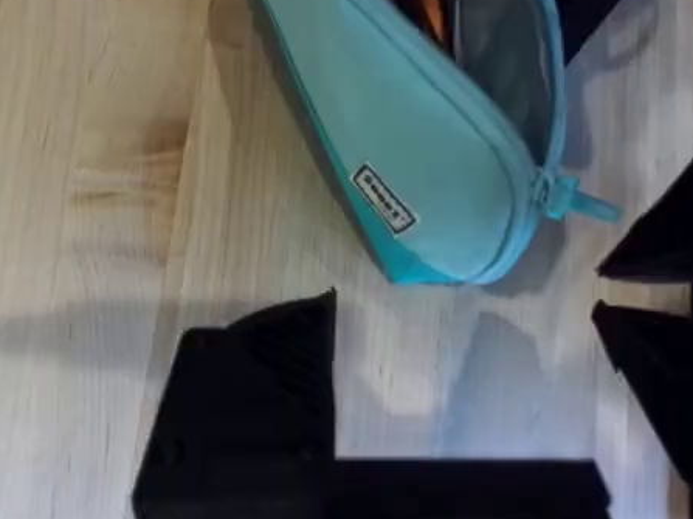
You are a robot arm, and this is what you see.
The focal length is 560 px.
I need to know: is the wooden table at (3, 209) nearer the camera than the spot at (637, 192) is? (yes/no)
yes
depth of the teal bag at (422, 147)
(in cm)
Roughly 22.8cm from the viewpoint.
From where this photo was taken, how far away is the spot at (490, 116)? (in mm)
I'd say 209mm.
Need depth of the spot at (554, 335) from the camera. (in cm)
The camera is 30.6cm from the spot at (554, 335).
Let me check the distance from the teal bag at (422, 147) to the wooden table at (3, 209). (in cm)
My estimate is 18.6cm.
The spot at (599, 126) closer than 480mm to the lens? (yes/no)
yes
